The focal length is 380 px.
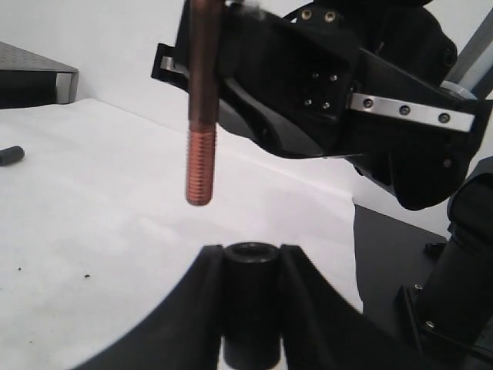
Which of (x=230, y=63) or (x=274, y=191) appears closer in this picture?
(x=230, y=63)

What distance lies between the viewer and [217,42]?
106 mm

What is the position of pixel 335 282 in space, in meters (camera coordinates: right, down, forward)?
(0.097, 0.125, 0.420)

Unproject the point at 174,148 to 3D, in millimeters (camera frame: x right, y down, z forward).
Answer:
(-131, -37, 689)

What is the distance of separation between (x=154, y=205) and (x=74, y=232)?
113 mm

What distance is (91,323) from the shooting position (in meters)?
0.269

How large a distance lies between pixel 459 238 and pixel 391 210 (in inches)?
14.12

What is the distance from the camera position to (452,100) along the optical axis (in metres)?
0.156

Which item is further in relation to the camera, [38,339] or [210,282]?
[38,339]

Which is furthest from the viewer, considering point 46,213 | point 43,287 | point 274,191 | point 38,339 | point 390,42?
point 274,191

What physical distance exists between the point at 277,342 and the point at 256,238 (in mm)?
358

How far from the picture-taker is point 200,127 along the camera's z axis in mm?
116

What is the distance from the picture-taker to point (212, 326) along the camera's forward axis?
88mm

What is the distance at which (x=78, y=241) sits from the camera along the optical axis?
1.158 feet

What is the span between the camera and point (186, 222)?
44.6 centimetres

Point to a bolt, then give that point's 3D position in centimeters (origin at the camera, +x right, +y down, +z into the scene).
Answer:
(201,116), at (-1.4, -1.6, 11.4)

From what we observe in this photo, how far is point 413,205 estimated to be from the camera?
232 mm

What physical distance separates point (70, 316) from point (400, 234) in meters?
0.524

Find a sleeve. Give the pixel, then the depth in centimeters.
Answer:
(249, 308), 9.8 centimeters
